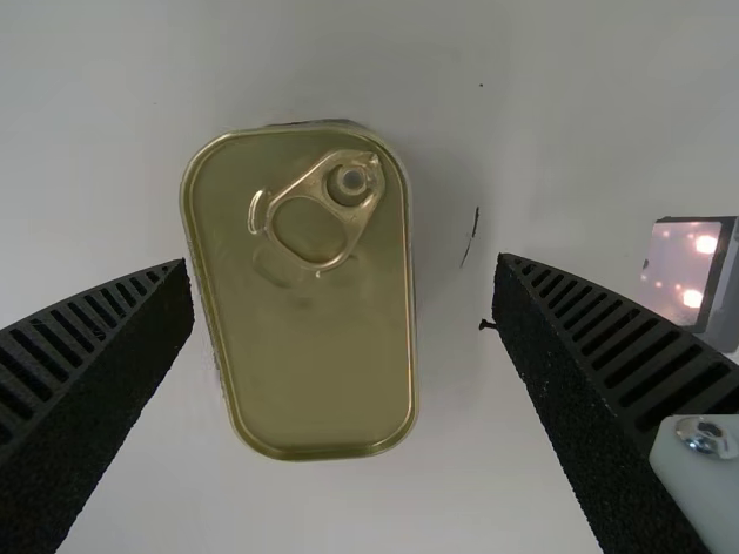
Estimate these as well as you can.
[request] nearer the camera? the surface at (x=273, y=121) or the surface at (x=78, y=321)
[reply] the surface at (x=78, y=321)
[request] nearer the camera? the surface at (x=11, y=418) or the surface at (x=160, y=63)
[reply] the surface at (x=11, y=418)
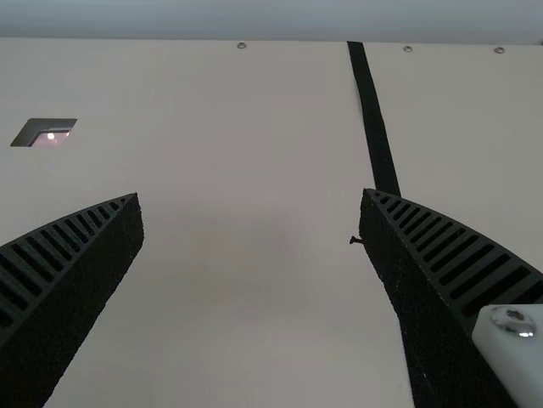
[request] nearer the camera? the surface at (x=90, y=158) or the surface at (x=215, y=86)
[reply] the surface at (x=90, y=158)
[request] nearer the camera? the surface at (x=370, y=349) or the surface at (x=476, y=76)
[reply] the surface at (x=370, y=349)
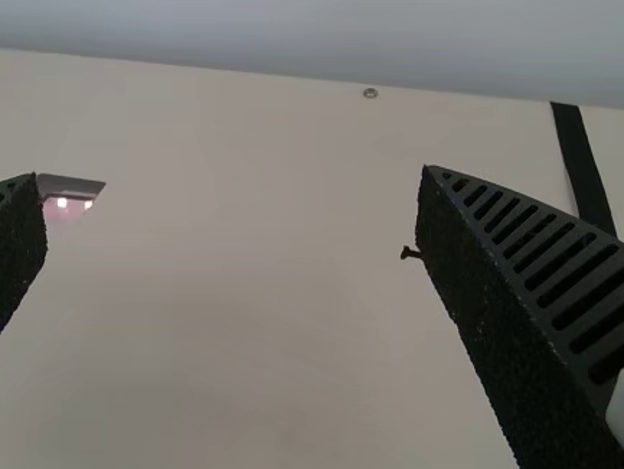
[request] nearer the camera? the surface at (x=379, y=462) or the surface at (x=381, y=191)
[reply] the surface at (x=379, y=462)
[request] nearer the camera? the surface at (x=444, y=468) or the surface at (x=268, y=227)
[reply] the surface at (x=444, y=468)
